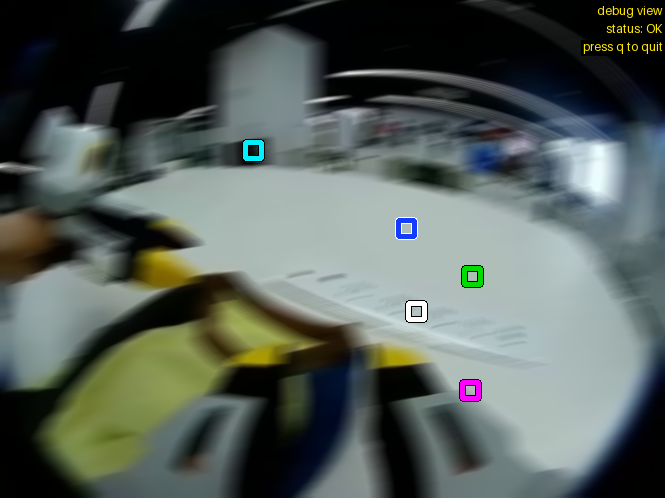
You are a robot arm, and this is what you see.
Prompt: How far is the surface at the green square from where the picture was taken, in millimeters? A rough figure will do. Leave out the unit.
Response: 231

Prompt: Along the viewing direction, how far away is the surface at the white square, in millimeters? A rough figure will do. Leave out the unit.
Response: 187

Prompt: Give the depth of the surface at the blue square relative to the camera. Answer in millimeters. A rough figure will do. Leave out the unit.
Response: 351

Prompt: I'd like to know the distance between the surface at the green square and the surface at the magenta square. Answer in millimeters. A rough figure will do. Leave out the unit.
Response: 159

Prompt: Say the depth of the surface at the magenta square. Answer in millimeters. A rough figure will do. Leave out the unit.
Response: 110

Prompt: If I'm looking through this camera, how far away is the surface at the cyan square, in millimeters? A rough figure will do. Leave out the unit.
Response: 2234

